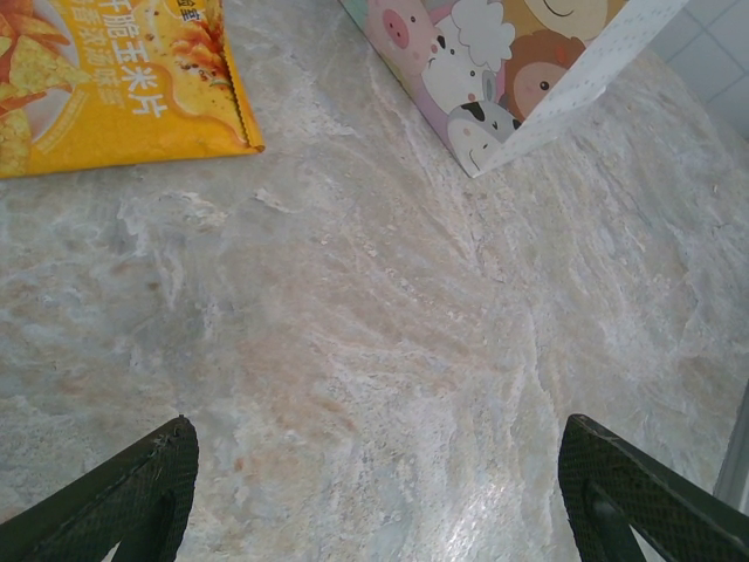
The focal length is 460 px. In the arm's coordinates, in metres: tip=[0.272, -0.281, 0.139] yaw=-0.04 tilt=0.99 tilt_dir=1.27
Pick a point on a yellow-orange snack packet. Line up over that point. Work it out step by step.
Yellow-orange snack packet: pixel (112, 82)
Going straight down, the gripper lands at: (271, 477)
Error right in the picture ≈ -0.103 m
Error up in the picture ≈ 0.184 m
Picture right, in the arm's axes = (cos(yaw), sin(yaw)) = (cos(-0.04), sin(-0.04)) = (0.999, -0.040)
Picture up, in the arm's axes = (-sin(yaw), cos(yaw)) = (0.040, 0.999)
Move = error right * picture right + error up * picture up = -0.103 * (0.999, -0.040) + 0.184 * (0.040, 0.999) = (-0.096, 0.188) m
New position = tip + move = (0.272, -0.281) + (-0.096, 0.188) = (0.176, -0.093) m
Distance to move = sqrt((-0.096)^2 + 0.188^2) = 0.211 m
Lined up already (within 0.02 m)? 0.211 >= 0.02, so no
